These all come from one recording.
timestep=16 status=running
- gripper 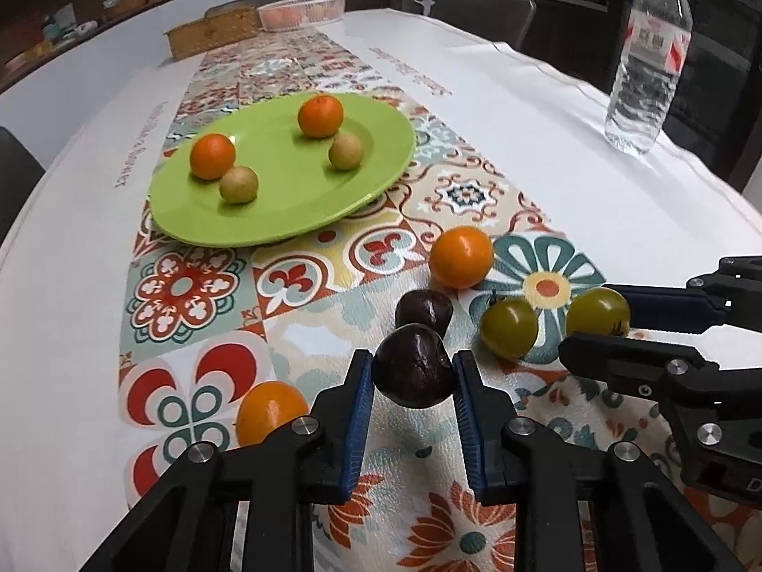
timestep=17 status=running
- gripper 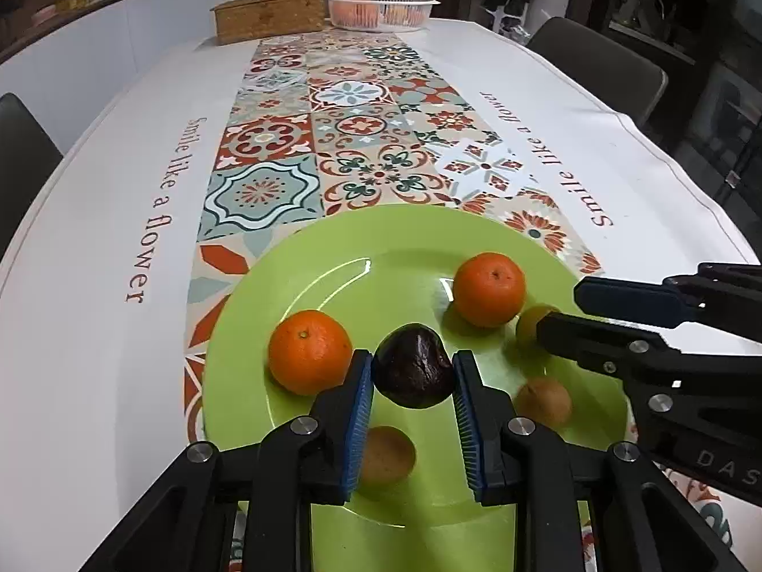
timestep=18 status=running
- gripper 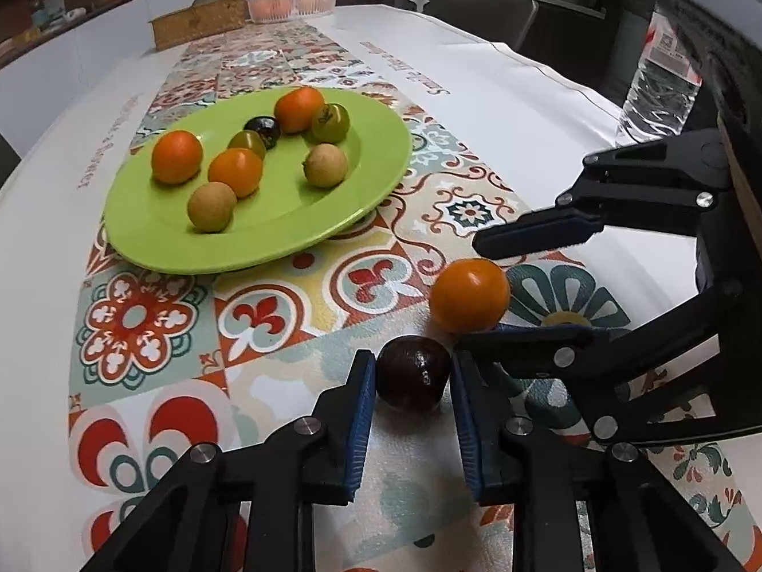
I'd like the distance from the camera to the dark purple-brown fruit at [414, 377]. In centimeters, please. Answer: Roughly 11.1 cm.
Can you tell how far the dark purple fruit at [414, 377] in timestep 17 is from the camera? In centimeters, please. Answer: It's roughly 10.5 cm from the lens.
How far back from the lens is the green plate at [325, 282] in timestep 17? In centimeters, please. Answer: Maybe 19.7 cm.
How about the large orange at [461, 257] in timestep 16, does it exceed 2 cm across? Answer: yep
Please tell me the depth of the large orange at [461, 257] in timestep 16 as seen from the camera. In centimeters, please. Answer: 17.0 cm from the camera.
